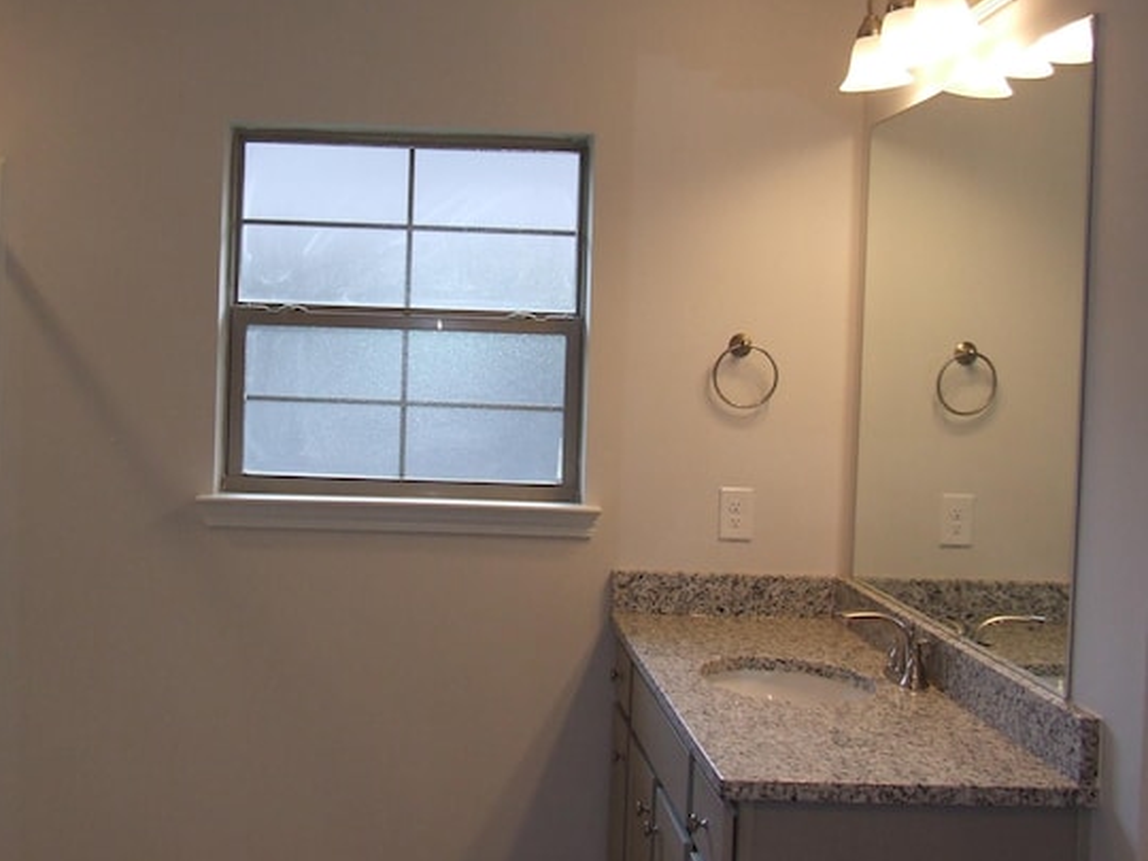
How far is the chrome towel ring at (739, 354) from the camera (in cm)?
243.3
